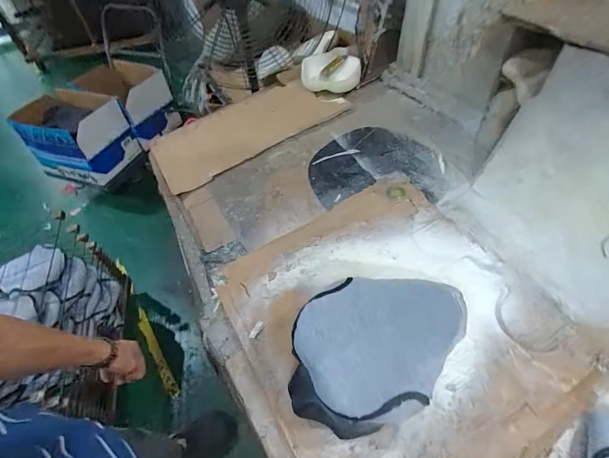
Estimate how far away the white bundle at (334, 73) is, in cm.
111.2
